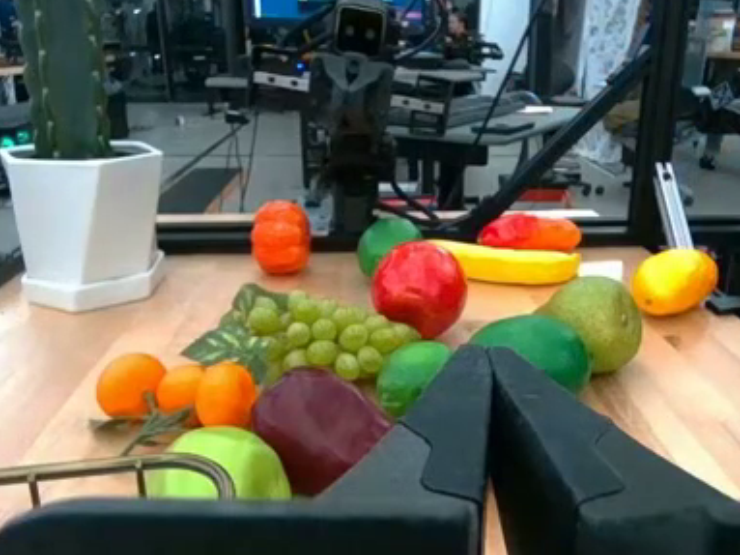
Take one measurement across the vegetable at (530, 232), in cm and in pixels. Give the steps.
Actual span ≈ 10.5 cm
Edges: (484, 230), (580, 235)
Span in pixels = √((580 - 484)² + (235 - 230)²) = 96 px
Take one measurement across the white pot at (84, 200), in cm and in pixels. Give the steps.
Actual span ≈ 13.6 cm
Edges: (81, 160), (87, 307)
Span in pixels = √((87 - 81)² + (307 - 160)²) = 147 px
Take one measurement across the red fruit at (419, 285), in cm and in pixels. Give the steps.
Actual span ≈ 7.9 cm
Edges: (379, 263), (462, 309)
Span in pixels = √((462 - 379)² + (309 - 263)²) = 95 px
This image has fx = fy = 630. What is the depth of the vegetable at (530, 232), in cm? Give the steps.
Depth = focal length × actual span / span in pixels = 630 × 10.5 / 96 = 68.9 cm
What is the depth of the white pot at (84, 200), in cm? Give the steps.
Depth = focal length × actual span / span in pixels = 630 × 13.6 / 147 = 58.3 cm
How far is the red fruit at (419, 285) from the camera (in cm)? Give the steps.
Depth = focal length × actual span / span in pixels = 630 × 7.9 / 95 = 52.4 cm
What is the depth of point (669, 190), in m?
0.736
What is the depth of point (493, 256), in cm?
65.1
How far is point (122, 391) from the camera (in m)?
0.394
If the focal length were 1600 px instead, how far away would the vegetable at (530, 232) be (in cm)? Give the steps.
Depth = focal length × actual span / span in pixels = 1600 × 10.5 / 96 = 175.0 cm
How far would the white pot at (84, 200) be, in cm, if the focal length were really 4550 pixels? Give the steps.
Depth = focal length × actual span / span in pixels = 4550 × 13.6 / 147 = 421.0 cm
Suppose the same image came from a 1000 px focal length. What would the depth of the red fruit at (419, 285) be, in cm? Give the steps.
Depth = focal length × actual span / span in pixels = 1000 × 7.9 / 95 = 83.2 cm
